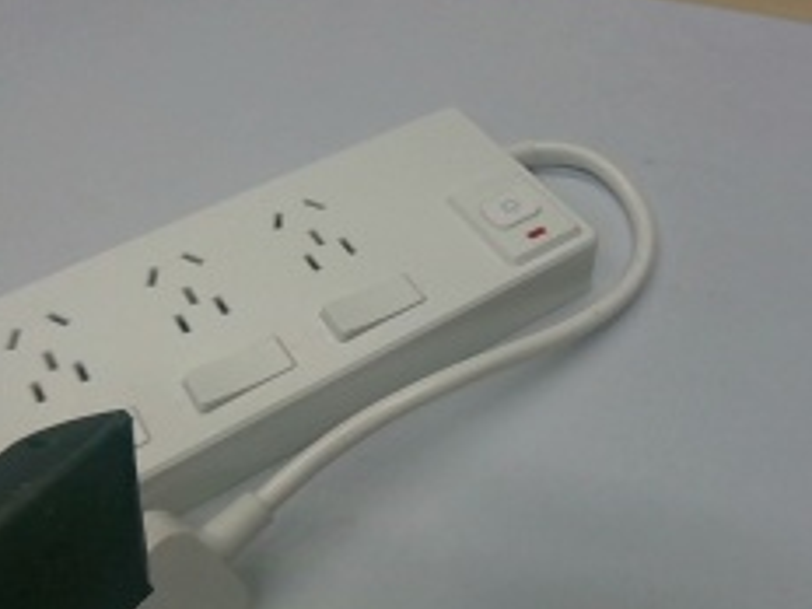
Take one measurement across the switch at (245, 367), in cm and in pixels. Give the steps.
Real size: about 2.9 cm
Edge pixels: (190, 395), (283, 348)
Size in pixels = sqrt((283 - 190)^2 + (395 - 348)^2) = 104 px
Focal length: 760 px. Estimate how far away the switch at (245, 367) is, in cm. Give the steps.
Depth = focal length * real size / size in pixels = 760 * 2.9 / 104 = 21.2 cm
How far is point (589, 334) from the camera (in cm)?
25.4
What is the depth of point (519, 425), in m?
0.234
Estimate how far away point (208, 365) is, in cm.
21.7
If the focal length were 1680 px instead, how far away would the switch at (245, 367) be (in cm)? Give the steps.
Depth = focal length * real size / size in pixels = 1680 * 2.9 / 104 = 46.8 cm
